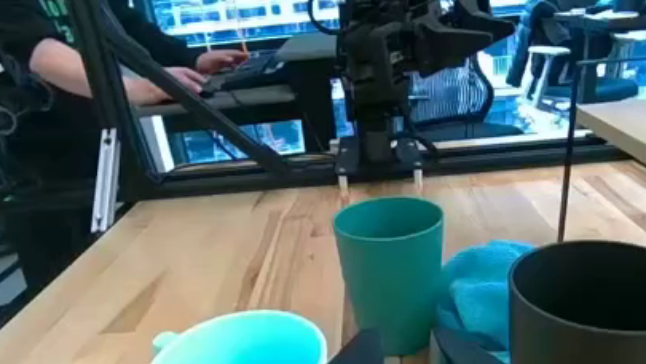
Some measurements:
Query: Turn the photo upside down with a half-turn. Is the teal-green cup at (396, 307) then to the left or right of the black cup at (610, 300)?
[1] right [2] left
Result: 1
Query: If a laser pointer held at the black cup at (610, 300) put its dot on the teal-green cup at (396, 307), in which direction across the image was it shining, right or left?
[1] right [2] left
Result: 2
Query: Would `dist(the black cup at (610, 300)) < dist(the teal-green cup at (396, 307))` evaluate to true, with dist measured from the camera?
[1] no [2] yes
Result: 2
